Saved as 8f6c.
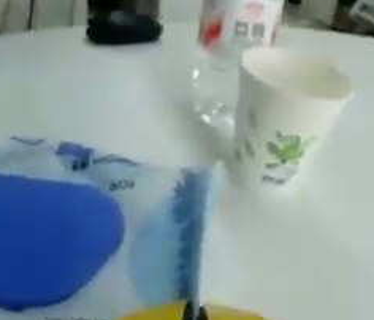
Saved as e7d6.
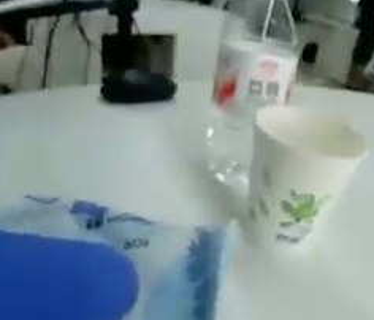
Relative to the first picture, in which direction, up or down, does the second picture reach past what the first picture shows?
Up
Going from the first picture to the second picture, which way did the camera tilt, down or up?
Up
